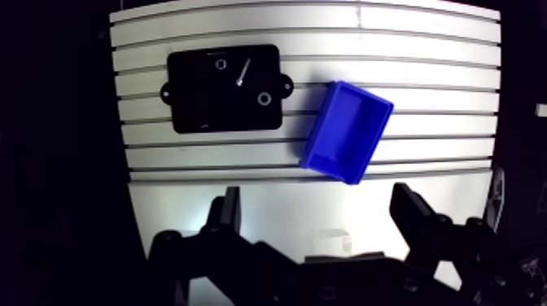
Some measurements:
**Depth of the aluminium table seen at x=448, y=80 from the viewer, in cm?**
51.9 cm.

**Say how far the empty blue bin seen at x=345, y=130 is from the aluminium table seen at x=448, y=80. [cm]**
23.6 cm.

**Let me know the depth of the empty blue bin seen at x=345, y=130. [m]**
0.563 m.

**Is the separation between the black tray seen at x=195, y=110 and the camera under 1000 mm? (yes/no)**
Yes.

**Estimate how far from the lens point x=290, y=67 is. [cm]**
53.5 cm.

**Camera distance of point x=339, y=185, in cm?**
58.8 cm.

